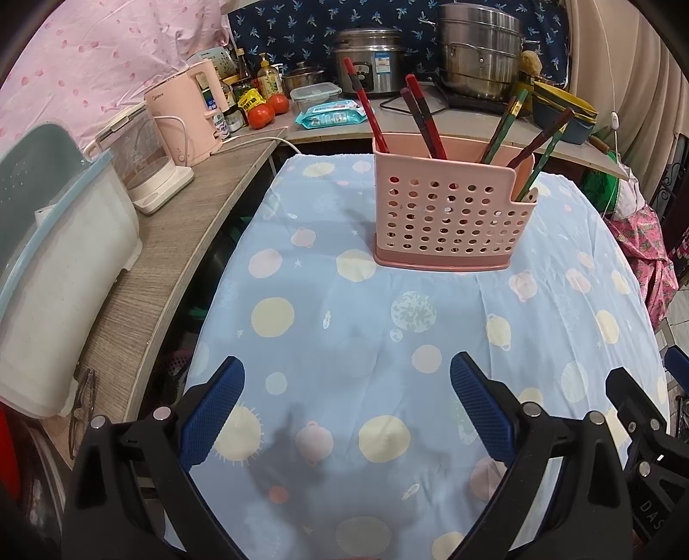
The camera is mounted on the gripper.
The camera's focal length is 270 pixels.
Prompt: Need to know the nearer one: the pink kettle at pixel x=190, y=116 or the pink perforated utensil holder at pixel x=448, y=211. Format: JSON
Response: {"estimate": "pink perforated utensil holder"}

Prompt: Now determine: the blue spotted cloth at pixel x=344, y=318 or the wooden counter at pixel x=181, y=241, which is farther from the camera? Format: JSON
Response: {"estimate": "wooden counter"}

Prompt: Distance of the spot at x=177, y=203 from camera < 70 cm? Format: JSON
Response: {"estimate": true}

